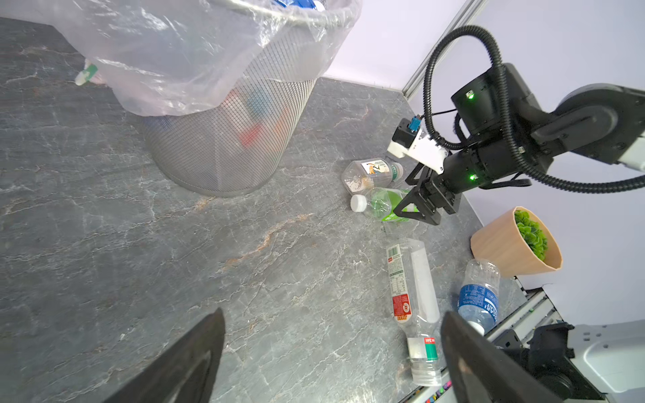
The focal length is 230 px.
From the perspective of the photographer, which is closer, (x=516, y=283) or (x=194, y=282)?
(x=194, y=282)

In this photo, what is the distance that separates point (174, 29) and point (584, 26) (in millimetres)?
794

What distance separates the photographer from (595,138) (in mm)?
216

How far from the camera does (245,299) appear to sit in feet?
1.042

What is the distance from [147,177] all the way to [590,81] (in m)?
0.896

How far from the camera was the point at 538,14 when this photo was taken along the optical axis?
55.9 centimetres

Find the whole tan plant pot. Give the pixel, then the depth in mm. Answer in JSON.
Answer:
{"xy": [513, 240], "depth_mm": 467}

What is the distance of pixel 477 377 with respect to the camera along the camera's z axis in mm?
74

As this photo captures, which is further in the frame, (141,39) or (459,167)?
(459,167)

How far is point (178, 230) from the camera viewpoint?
1.068 ft

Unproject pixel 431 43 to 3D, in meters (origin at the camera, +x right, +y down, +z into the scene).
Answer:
(0.346, -0.479, 0.751)

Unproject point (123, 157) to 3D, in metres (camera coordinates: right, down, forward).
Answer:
(-0.308, -0.058, 0.343)

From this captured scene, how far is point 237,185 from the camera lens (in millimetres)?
359

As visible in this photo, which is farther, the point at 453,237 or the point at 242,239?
the point at 453,237

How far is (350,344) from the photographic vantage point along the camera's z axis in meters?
0.346

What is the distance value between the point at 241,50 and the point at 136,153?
0.990 ft

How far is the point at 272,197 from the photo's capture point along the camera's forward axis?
41.3 centimetres

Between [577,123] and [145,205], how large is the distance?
0.518 metres
